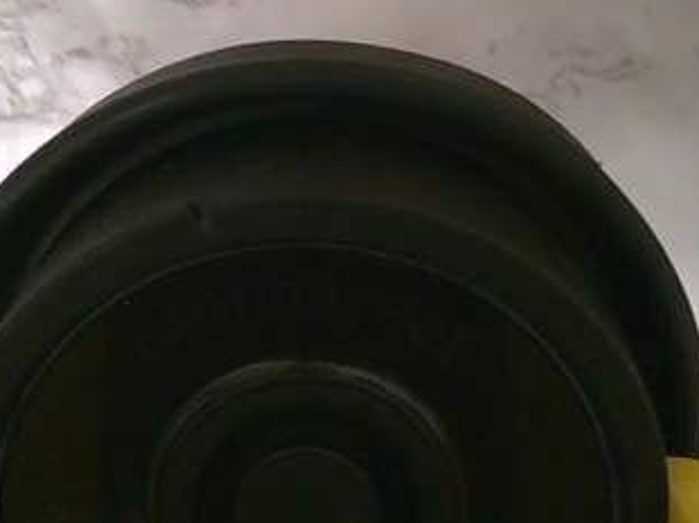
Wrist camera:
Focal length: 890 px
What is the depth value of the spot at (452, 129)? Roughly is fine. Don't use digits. ninety-one millimetres
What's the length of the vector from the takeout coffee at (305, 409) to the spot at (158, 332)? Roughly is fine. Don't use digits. fifteen millimetres
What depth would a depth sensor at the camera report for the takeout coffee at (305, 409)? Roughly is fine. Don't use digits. eighty-two millimetres
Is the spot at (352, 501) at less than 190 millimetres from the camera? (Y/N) Y
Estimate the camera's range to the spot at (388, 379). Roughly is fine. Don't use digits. eighty-two millimetres
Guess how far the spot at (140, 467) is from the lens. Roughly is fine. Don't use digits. eighty-four millimetres
